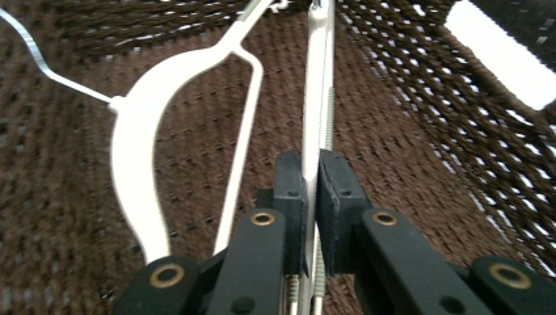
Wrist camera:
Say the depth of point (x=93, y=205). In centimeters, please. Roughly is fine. Around 19 centimeters
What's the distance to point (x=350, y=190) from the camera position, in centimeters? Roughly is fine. Around 8 centimeters
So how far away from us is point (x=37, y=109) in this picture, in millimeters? Around 160 millimeters
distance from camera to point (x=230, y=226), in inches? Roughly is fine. Around 8 inches
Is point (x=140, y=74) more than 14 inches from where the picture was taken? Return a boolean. False
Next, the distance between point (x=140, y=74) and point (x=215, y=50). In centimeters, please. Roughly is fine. Around 10 centimeters
